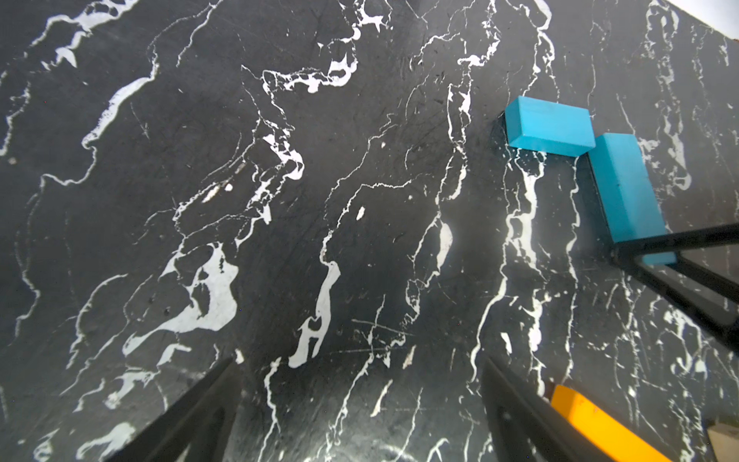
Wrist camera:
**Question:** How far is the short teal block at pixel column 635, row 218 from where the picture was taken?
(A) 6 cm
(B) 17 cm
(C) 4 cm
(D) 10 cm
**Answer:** B

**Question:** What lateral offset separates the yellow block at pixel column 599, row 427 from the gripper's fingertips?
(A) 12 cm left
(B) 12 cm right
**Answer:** B

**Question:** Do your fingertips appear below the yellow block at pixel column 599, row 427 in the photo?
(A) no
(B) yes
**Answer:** A

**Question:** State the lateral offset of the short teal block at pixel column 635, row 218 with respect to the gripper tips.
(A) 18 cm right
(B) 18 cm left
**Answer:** A

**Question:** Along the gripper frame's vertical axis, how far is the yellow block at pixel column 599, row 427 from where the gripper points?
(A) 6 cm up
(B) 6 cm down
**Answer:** B

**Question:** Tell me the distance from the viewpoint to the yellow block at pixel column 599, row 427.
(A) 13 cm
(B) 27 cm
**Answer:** A

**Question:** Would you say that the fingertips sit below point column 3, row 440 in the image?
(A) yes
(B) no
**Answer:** B

